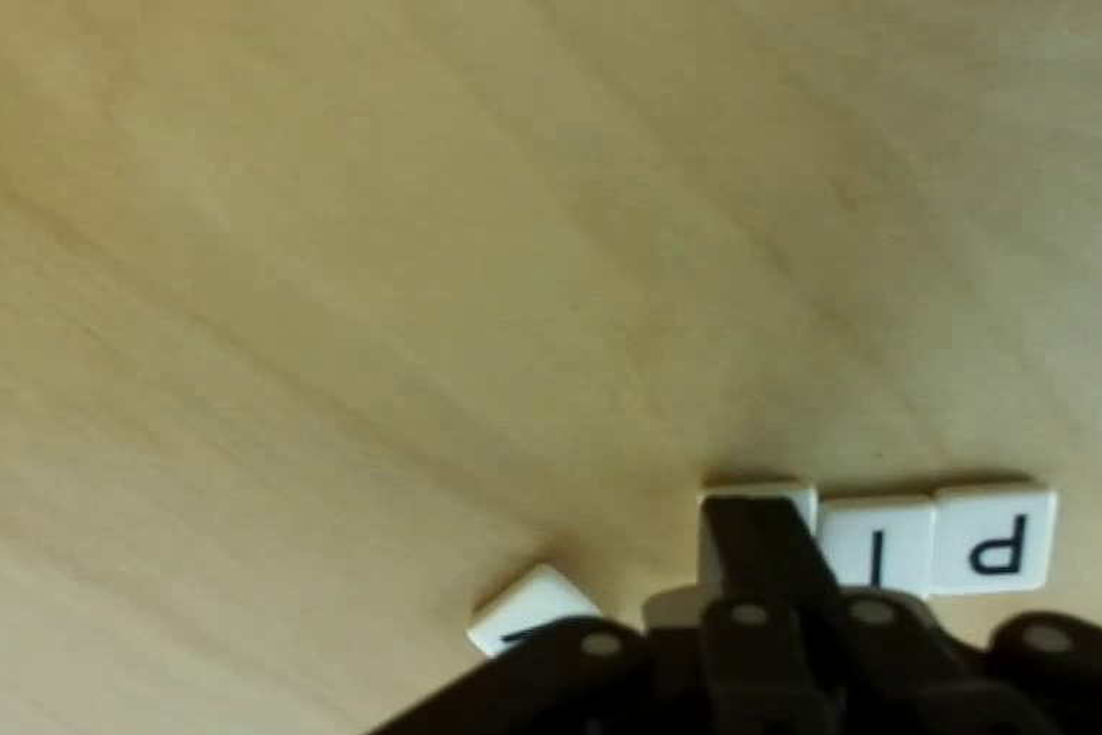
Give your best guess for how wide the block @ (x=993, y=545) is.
1.9 cm
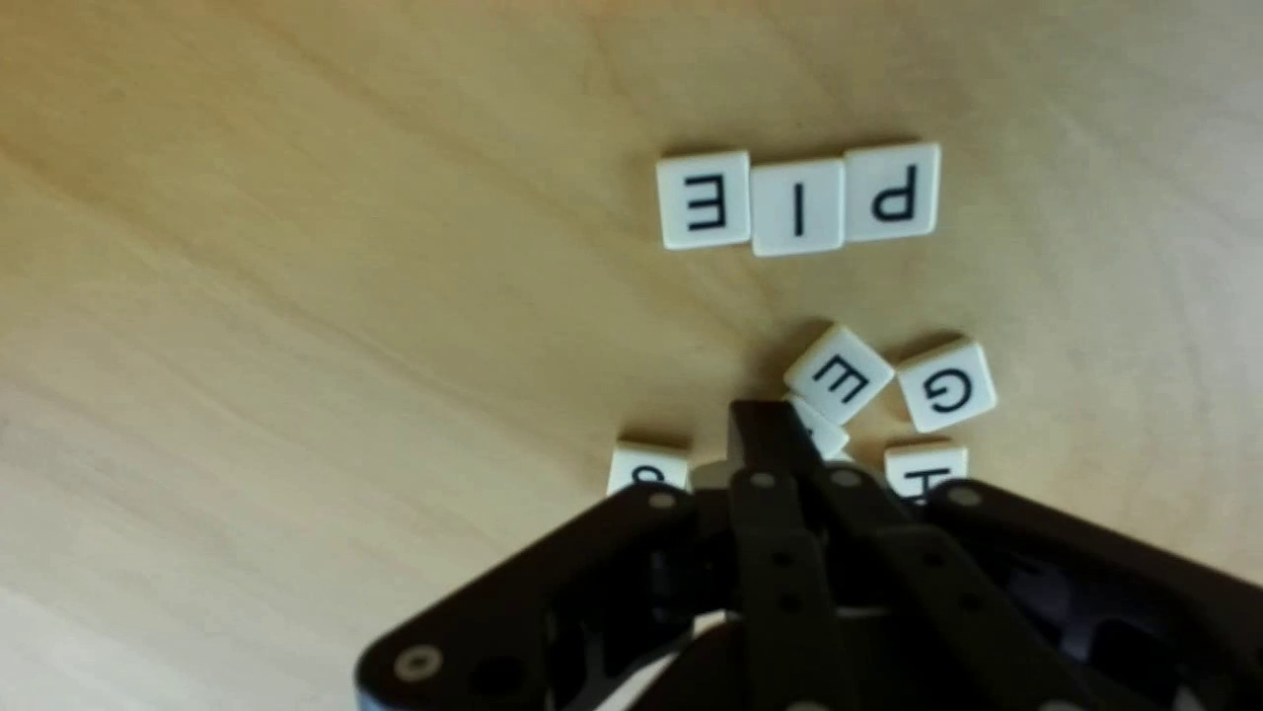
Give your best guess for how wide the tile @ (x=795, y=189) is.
1.9 cm
